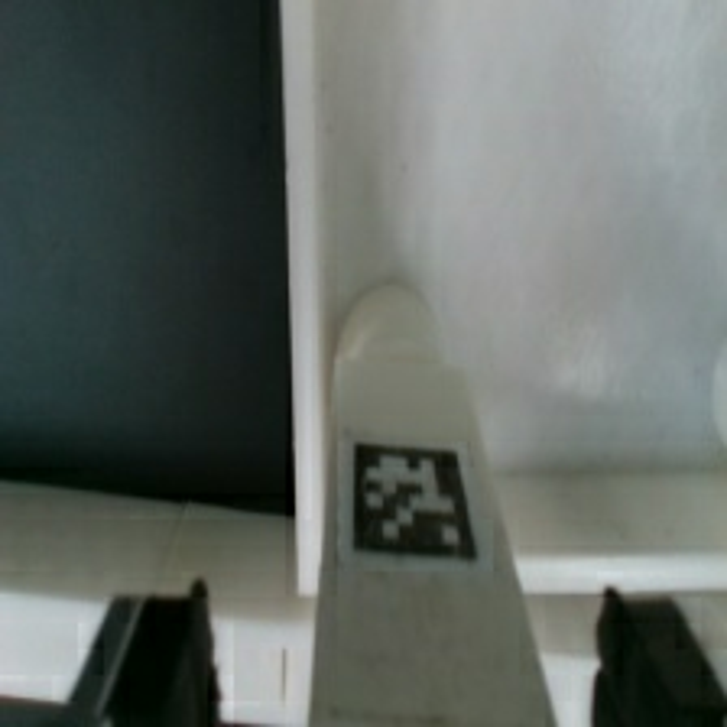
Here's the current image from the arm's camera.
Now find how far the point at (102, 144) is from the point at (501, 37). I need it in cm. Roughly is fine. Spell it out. Eleven centimetres.
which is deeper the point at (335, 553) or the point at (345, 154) The point at (345, 154).
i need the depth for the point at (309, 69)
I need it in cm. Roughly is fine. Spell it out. Eleven centimetres.
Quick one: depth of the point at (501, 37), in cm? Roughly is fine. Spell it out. Thirteen centimetres.
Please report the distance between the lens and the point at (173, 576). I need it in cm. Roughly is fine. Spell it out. Fifteen centimetres.
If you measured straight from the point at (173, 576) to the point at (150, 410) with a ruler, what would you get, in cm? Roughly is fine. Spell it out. Three centimetres.
